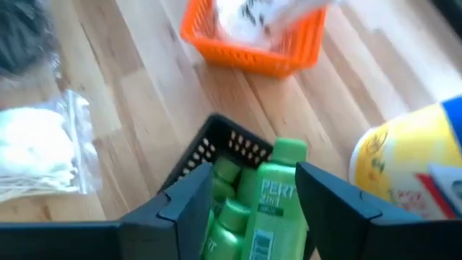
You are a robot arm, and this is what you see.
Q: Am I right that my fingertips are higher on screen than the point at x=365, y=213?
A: yes
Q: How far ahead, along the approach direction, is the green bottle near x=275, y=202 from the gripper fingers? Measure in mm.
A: around 20 mm
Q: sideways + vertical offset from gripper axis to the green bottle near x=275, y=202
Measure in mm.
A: right 13 mm, then down 35 mm
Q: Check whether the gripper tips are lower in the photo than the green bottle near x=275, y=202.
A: no
